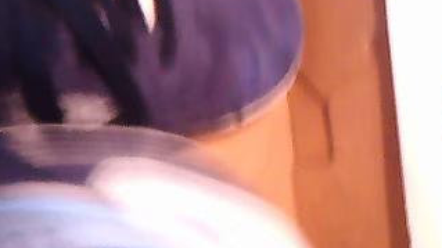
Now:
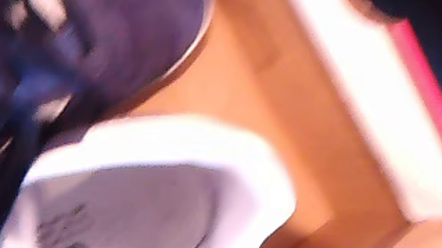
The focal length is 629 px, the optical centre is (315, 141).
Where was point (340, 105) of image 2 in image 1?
[390, 236]
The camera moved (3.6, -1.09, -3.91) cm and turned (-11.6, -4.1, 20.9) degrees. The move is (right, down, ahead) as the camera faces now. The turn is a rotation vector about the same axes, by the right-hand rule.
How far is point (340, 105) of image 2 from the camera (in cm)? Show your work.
In image 1: (390, 236)
Lens distortion: small
Corrected for the turn = (390, 236) rotated by (11.6, 4.1, -20.9) degrees = (441, 70)
Shift in x = 441 - 340 = 101 px
Pixels from centre = 441 - 315 = 126 px
Depth = (focal length · move right - pixels from centre · move ahead) / shift = (629 · 3.6 - 126 · (-3.91)) / 101 = (2264.4 - (-492.66)) / 101 = 2757.06 / 101 = 27.3 cm
